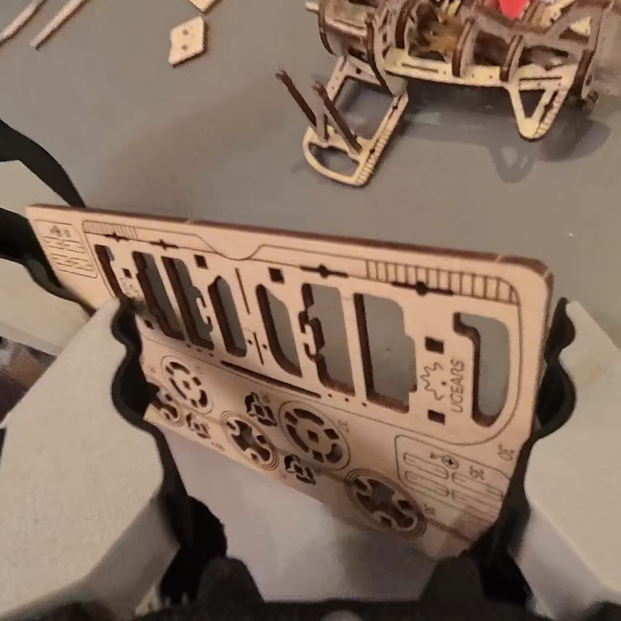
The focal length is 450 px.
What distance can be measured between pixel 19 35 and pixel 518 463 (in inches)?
19.66

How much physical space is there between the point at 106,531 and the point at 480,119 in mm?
198

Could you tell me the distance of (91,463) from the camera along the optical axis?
0.078 m

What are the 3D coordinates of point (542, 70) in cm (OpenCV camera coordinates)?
(8.3, -8.5, 15.6)

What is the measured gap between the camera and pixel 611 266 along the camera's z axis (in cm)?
14.8

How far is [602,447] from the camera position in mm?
72

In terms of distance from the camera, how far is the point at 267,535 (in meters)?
0.171

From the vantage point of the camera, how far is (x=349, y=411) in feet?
0.370

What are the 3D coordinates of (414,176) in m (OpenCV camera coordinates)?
(0.047, -0.058, 0.196)

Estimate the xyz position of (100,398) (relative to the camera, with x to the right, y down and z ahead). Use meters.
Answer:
(-0.040, 0.018, 0.091)

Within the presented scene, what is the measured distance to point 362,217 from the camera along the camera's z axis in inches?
7.92

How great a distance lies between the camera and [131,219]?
0.410ft

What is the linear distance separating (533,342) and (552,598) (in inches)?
1.54

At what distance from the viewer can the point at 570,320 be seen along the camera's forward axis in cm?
10.6

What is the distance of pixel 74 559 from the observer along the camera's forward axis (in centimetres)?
6.3
